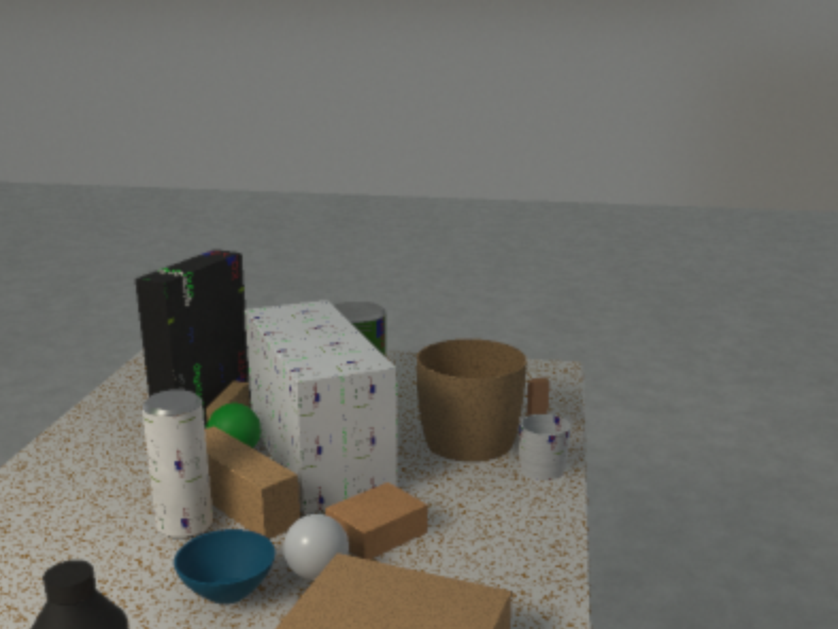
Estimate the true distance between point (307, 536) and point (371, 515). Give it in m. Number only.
0.085
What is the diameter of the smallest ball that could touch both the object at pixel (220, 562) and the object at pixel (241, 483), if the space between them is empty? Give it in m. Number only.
0.040
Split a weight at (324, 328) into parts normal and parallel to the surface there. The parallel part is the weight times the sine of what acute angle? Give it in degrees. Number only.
0
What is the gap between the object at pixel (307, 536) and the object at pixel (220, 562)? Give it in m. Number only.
0.010
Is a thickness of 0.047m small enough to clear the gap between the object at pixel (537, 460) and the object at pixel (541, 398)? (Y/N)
Y
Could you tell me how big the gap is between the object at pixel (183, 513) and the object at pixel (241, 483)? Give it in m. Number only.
0.014
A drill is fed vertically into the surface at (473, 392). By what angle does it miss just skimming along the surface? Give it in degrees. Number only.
1
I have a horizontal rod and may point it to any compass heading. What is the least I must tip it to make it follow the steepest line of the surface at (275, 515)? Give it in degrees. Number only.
90
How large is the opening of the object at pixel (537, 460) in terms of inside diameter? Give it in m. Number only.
0.051
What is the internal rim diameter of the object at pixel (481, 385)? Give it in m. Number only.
0.118
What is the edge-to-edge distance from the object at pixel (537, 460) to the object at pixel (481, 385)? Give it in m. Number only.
0.015
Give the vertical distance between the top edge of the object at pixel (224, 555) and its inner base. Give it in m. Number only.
0.034
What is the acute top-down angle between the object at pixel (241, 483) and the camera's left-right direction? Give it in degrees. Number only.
47
